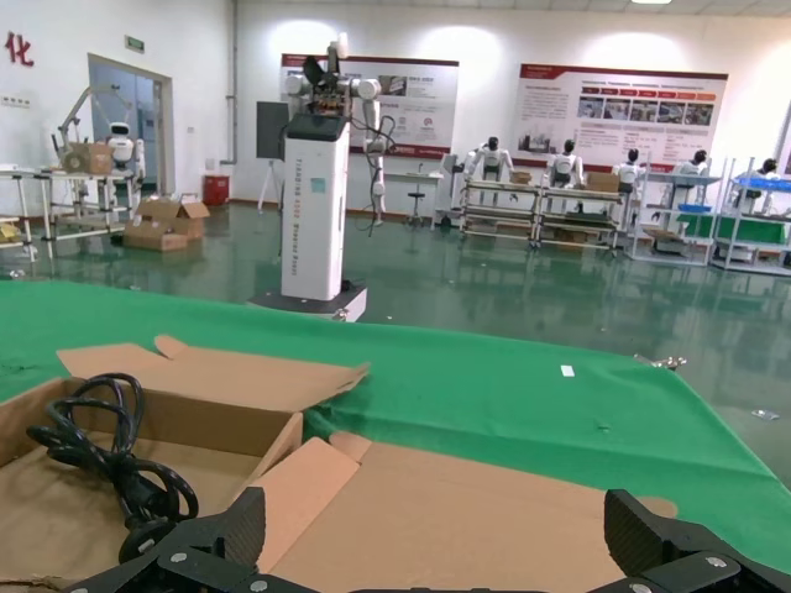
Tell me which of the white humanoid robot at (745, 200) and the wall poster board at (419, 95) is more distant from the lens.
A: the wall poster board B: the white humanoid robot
A
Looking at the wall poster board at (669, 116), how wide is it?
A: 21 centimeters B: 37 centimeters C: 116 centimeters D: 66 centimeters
C
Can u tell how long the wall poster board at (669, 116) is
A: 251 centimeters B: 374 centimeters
A
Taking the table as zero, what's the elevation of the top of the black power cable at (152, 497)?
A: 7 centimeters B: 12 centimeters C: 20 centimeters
A
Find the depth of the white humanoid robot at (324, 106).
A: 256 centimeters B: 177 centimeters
A
